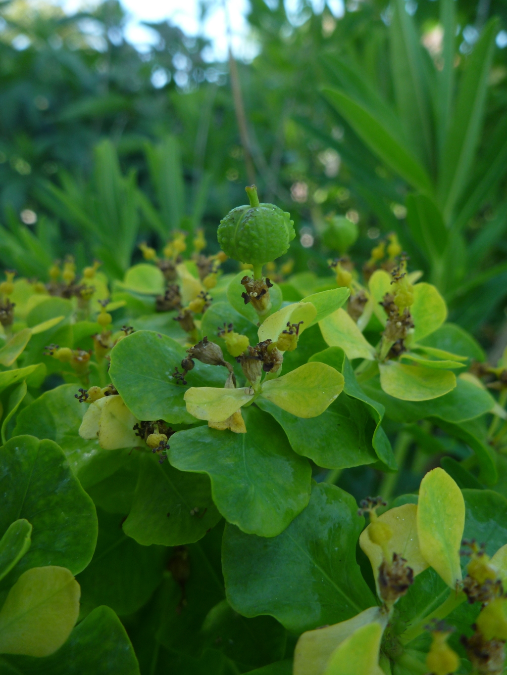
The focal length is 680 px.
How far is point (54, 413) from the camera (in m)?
0.058
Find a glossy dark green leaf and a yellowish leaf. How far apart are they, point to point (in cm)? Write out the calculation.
Glossy dark green leaf: pixel (301, 565), depth ≈ 5.2 cm
Yellowish leaf: pixel (441, 523), depth ≈ 4.9 cm
Gap in the image plane ≈ 1.1 cm
Depth gap = 5.2 - 4.9 = 0.3 cm
Distance = √(gap in the image plane² + depth gap²) = √(1.1² + 0.3²) = 1.1 cm
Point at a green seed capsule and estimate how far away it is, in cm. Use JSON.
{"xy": [255, 231], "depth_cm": 5.3}
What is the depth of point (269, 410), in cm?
5.5
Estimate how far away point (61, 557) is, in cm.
5.1
